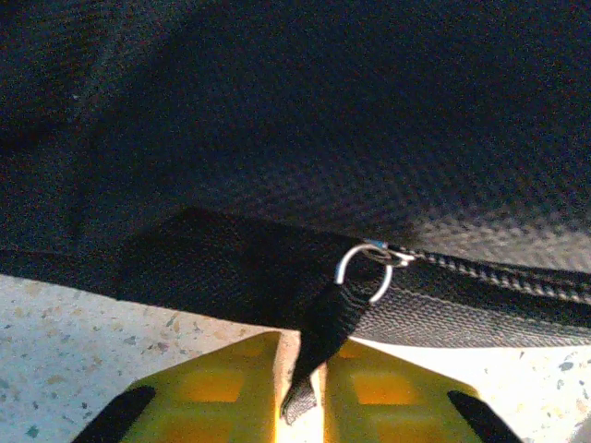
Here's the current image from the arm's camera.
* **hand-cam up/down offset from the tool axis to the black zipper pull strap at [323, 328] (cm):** 1.2 up
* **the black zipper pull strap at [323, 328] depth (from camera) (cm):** 8.4
